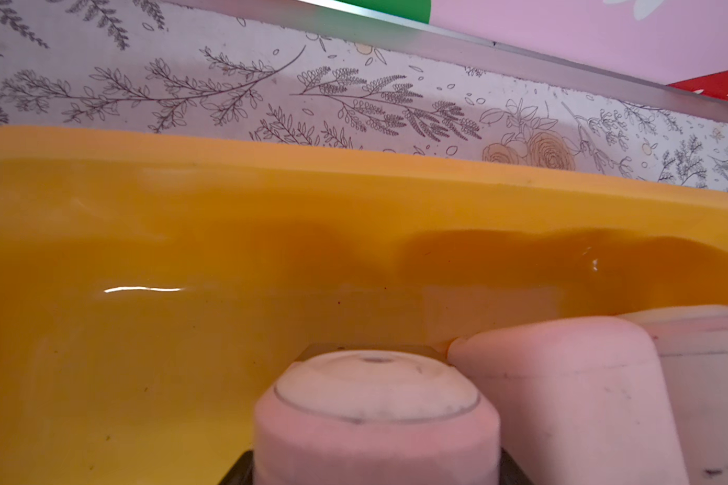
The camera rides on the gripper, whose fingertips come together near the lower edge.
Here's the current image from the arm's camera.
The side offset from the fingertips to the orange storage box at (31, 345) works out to 12.0 cm left.
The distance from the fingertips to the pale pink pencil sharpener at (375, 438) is 4.3 cm.
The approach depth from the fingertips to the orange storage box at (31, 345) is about 3.8 cm.
